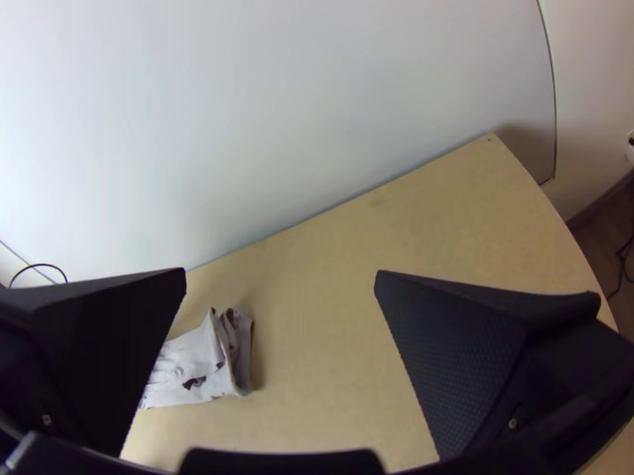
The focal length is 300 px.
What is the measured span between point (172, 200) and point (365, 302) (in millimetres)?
489

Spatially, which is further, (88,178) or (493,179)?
(88,178)

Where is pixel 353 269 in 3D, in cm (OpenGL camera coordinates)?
(6.9, -6.1, -56.7)

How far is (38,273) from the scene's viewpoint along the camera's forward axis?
32.88 inches

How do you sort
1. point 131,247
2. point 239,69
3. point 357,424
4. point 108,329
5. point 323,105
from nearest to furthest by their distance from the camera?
point 108,329, point 357,424, point 239,69, point 323,105, point 131,247

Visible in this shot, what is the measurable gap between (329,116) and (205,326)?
51.7cm

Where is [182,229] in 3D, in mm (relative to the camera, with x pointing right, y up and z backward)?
(-345, 16, -729)

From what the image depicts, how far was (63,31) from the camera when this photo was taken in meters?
0.298

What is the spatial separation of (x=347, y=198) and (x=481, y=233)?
0.337 m

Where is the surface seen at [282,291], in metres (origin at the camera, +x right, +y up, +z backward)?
(-0.071, -0.115, -0.628)

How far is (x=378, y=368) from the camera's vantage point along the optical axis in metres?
0.436

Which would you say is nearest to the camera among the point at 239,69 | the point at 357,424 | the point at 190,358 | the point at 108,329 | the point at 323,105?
the point at 108,329

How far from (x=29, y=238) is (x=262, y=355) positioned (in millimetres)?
903

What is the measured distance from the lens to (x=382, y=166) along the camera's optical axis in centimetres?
65.2

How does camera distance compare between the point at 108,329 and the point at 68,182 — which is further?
the point at 68,182

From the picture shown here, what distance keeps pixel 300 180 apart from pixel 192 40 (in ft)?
1.221

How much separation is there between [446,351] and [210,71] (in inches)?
20.89

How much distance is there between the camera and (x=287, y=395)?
48.0cm

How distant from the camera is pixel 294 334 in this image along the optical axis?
0.549 m

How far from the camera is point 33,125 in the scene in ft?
1.376

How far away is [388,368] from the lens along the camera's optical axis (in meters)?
0.428

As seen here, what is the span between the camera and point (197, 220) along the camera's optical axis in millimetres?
712

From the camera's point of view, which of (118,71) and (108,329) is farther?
(118,71)
